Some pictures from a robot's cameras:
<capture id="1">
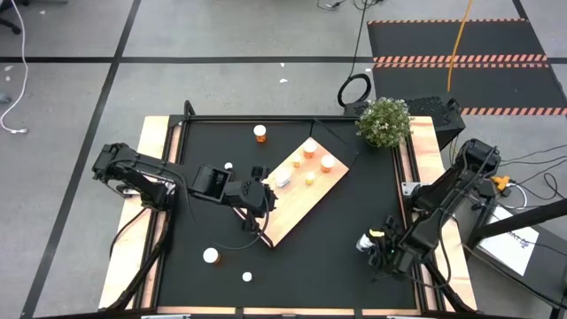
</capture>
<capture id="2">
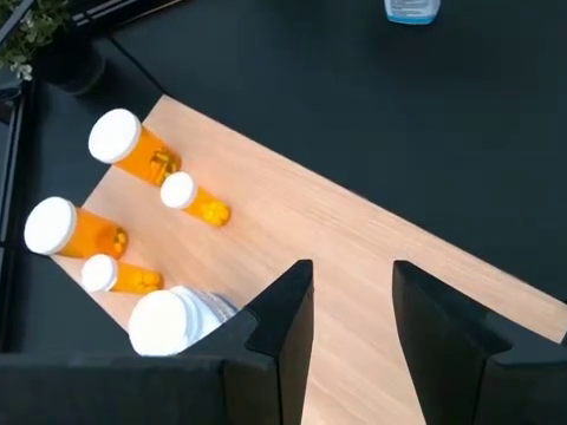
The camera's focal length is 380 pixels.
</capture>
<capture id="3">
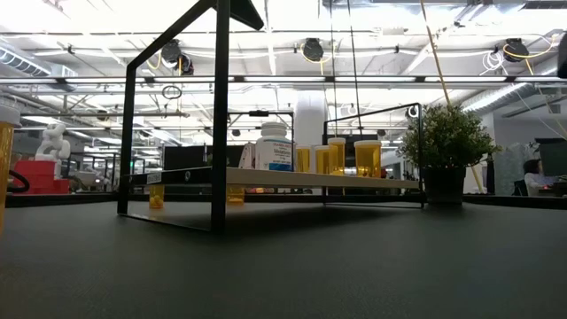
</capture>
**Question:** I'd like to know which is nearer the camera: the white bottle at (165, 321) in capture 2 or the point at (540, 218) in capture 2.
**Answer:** the white bottle at (165, 321) in capture 2

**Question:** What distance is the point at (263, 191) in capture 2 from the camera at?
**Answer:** 33 centimetres

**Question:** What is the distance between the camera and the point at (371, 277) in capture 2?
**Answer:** 27 centimetres

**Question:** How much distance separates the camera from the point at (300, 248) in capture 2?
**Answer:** 30 centimetres

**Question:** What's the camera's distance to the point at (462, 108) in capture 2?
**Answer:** 33 centimetres

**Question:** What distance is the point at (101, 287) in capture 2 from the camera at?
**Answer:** 28 centimetres

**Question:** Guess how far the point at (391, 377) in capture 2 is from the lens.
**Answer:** 25 centimetres

